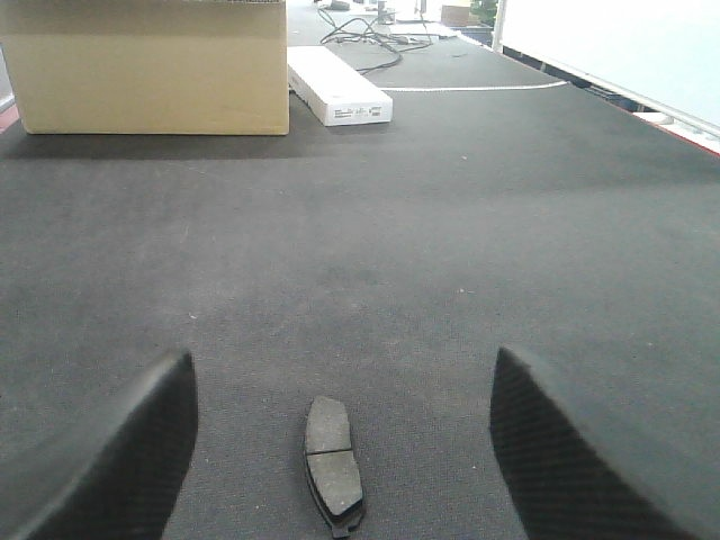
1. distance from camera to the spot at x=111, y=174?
around 82.5 centimeters
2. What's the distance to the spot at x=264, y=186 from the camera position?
around 81.1 centimeters
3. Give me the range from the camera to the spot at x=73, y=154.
around 88.9 centimeters
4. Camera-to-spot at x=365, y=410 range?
around 43.6 centimeters
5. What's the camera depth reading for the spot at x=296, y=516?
around 35.6 centimeters
